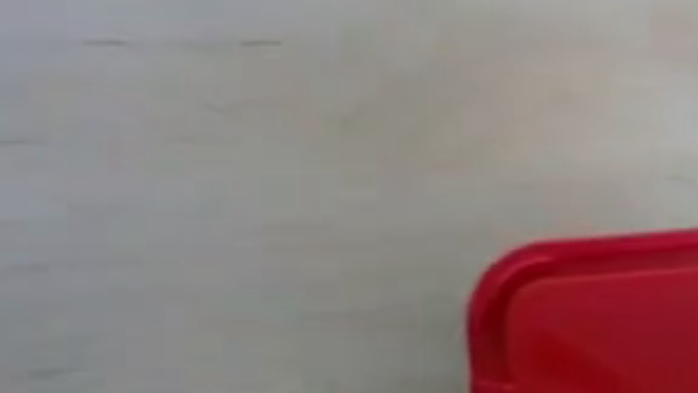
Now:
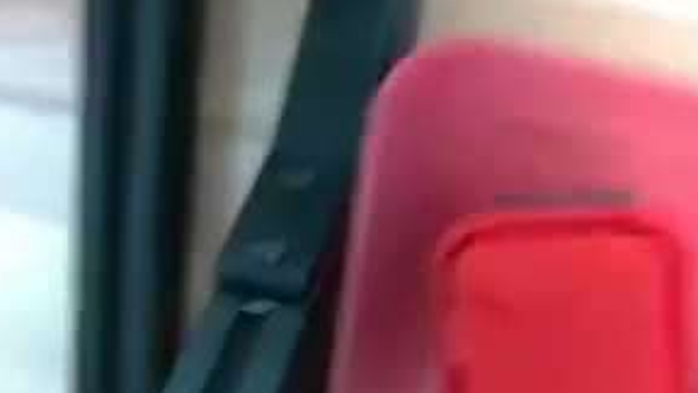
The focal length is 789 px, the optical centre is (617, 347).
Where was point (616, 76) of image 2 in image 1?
out of view
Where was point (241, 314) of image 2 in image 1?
moved
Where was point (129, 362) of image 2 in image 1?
out of view
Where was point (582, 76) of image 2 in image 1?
out of view
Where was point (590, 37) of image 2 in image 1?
out of view
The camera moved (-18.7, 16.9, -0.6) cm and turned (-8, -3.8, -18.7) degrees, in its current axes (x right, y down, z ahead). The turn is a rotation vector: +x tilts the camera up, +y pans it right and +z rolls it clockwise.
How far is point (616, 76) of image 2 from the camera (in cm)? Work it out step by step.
In image 1: out of view, so can't triangulate
Depth ≈ 21.3 cm
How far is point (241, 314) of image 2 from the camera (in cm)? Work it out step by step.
In image 1: it moved, so can't triangulate
Depth ≈ 15.7 cm
